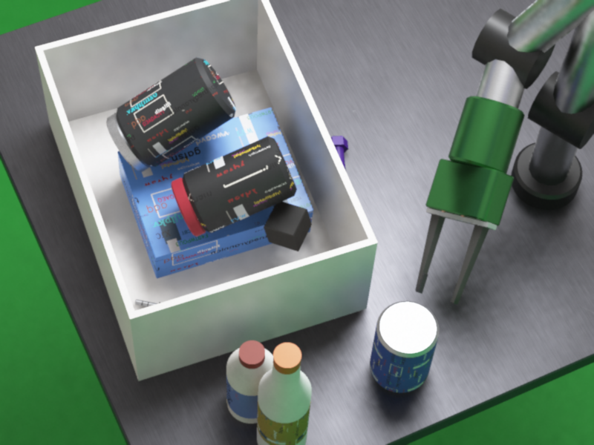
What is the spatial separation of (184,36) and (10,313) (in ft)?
3.716

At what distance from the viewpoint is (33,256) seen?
9.801 feet

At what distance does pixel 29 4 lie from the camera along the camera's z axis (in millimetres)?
3301

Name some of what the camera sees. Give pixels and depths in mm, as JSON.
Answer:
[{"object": "bottle", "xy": [284, 400], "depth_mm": 1658}, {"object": "block", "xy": [287, 225], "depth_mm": 1831}]

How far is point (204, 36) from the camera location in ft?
6.459

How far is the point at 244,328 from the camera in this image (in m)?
1.821

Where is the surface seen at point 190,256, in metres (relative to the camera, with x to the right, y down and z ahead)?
(-0.133, 0.043, 1.885)

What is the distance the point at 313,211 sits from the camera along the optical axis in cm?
196.4

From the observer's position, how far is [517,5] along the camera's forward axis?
215.0cm

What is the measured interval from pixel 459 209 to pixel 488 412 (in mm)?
1157

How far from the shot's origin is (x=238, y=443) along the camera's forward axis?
180.2cm

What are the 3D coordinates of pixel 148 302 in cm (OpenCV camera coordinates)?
(-18.6, 10.0, 187.9)

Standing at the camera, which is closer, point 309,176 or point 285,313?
point 285,313

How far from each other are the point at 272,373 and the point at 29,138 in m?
0.564

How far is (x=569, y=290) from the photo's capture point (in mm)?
1922

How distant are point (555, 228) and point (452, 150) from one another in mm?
256

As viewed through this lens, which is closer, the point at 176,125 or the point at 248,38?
the point at 176,125

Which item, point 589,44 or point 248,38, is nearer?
point 589,44
